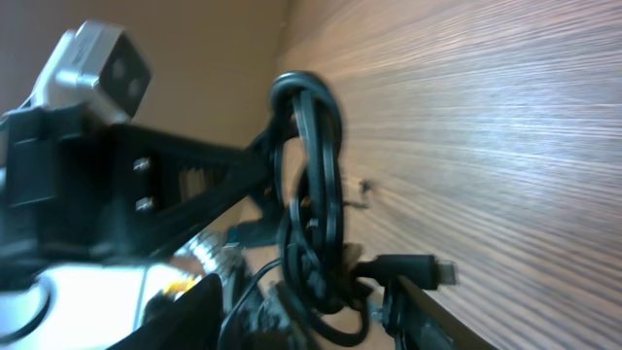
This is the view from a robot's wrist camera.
Along the viewing direction, how far away is the surface at (51,202)? (in m)
Answer:
roughly 0.124 metres
Check: the surface at (313,129) nearer than 0.3 metres to camera? Return a boolean.
Answer:
true
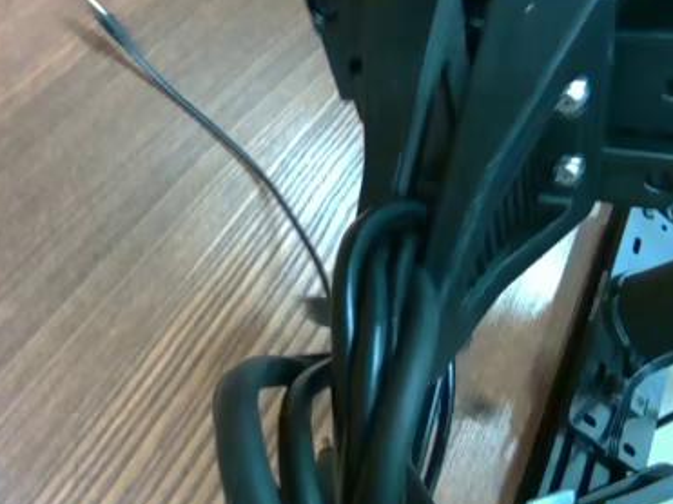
Along the viewing direction, how far away is the surface at (628,394)? (in m)
Answer:
roughly 0.363 metres
Check: the surface at (39,439) nearer than 0.1 metres to camera? Return a boolean.
Answer:
false
